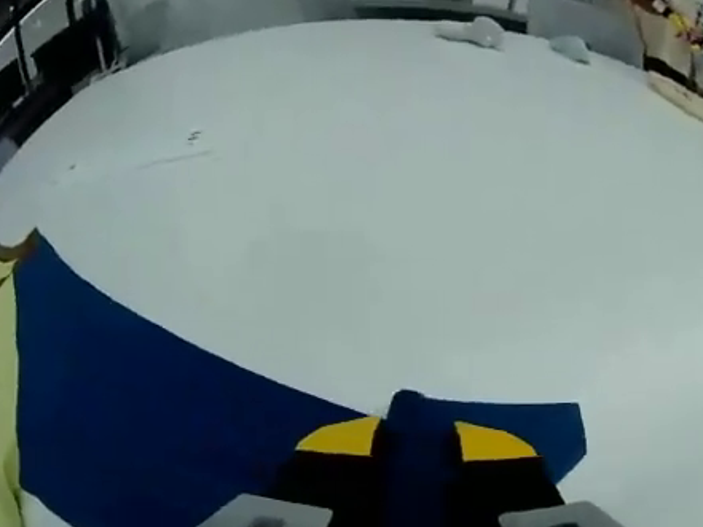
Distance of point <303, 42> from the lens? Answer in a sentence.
I'd say 50.9 cm.

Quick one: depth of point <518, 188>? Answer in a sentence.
Point <518, 188> sits about 20.8 cm away.

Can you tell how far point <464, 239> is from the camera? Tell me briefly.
18.0 cm from the camera.

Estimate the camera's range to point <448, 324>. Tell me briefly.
Looks like 14.8 cm.

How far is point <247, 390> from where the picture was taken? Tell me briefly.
Somewhere near 12.9 cm.

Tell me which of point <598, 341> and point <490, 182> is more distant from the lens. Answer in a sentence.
It would be point <490, 182>.

